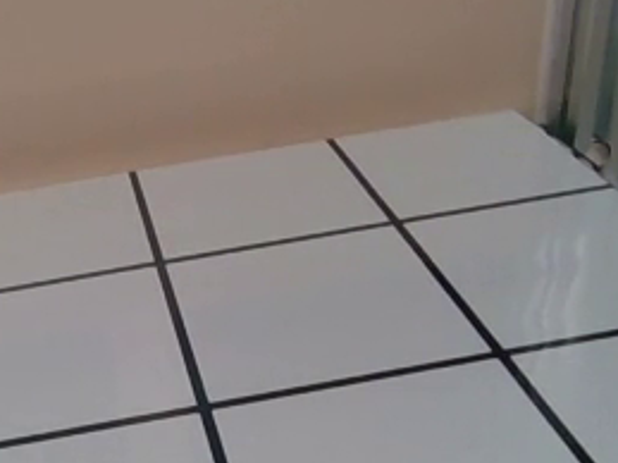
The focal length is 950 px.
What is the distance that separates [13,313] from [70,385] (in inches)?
2.30

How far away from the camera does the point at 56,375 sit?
0.317m

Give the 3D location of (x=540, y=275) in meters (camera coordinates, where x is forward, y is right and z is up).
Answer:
(0.368, 0.084, -0.018)

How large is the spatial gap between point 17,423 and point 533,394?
16.4cm

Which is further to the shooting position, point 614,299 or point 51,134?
point 51,134

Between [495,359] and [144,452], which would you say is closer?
[144,452]

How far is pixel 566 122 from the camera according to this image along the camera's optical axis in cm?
53.5

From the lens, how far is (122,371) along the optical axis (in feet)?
1.047

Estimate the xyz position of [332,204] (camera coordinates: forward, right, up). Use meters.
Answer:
(0.427, 0.009, 0.011)

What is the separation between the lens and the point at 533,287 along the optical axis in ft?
1.179

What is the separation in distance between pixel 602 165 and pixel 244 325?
26.0 centimetres

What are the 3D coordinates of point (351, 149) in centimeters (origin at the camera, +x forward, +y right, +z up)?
(47.9, 1.9, 3.9)

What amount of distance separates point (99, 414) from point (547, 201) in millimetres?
218

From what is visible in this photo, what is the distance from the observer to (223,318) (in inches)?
13.68

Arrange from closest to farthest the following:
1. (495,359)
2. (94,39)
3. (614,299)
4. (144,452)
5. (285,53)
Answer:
(144,452), (495,359), (614,299), (94,39), (285,53)

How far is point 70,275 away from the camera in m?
0.379

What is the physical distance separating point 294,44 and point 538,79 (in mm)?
137

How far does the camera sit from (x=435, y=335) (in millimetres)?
334

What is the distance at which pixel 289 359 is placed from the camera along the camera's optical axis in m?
0.323

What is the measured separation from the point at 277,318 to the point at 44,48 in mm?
206

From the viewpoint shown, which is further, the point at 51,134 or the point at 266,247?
the point at 51,134

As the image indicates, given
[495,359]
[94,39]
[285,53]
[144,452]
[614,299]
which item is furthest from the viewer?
[285,53]

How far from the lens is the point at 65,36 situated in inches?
18.32
